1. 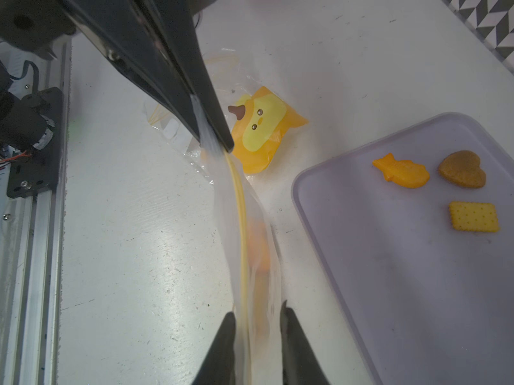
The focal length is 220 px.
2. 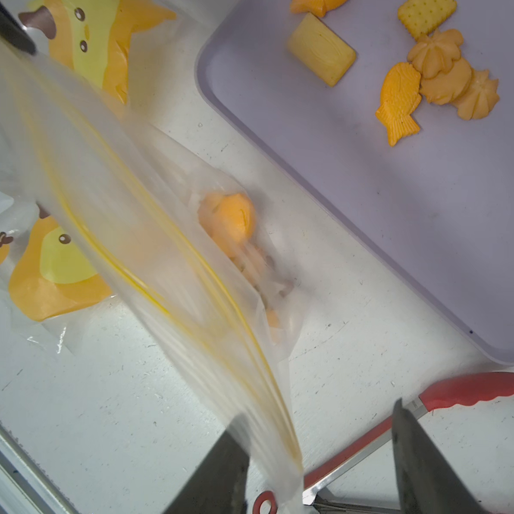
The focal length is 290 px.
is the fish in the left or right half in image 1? right
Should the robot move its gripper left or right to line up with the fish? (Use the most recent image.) right
